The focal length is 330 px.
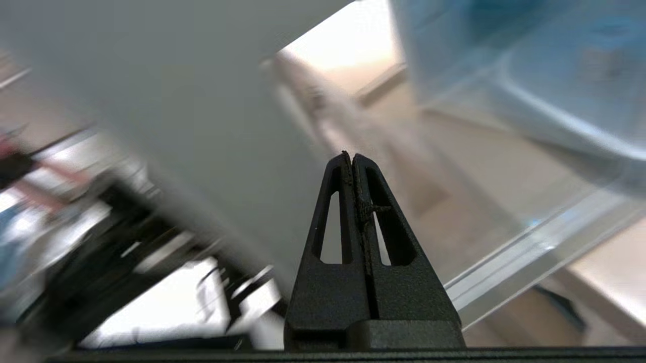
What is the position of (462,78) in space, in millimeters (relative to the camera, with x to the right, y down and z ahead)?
(243, -186, 587)

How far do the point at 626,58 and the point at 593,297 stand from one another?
31.0 cm

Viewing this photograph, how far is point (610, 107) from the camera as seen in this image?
42.7 centimetres

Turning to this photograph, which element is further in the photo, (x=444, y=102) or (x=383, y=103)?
(x=383, y=103)

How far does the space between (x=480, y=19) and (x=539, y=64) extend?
0.416ft

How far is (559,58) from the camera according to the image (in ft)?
1.660

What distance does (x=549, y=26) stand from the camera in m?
0.542

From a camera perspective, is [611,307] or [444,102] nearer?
[611,307]

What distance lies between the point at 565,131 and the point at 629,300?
21.8cm

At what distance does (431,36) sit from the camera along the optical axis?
545mm

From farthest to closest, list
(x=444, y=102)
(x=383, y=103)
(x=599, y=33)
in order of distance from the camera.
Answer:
(x=383, y=103) → (x=444, y=102) → (x=599, y=33)

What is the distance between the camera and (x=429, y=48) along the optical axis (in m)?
0.555

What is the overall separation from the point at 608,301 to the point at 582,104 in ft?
0.843

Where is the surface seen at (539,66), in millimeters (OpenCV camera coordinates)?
(338, -184, 518)

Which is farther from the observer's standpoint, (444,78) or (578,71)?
(444,78)

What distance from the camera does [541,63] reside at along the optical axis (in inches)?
20.46

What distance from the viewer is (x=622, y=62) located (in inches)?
17.05

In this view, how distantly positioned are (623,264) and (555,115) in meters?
0.209

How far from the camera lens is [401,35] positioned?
0.511 m

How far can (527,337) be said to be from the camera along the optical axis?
77.8 cm

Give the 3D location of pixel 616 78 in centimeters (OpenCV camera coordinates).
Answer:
(38.9, -13.9, 44.1)

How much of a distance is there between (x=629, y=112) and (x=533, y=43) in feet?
0.658

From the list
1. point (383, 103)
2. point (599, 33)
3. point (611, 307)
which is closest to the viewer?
point (611, 307)
